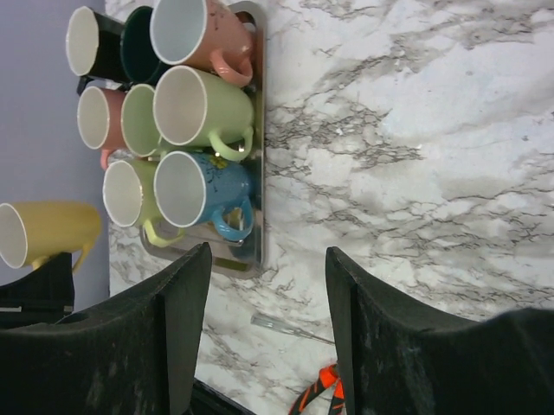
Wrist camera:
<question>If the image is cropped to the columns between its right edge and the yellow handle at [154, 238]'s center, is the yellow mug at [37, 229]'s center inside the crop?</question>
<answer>No</answer>
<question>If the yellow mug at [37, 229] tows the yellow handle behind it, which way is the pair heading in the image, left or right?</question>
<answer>Left</answer>
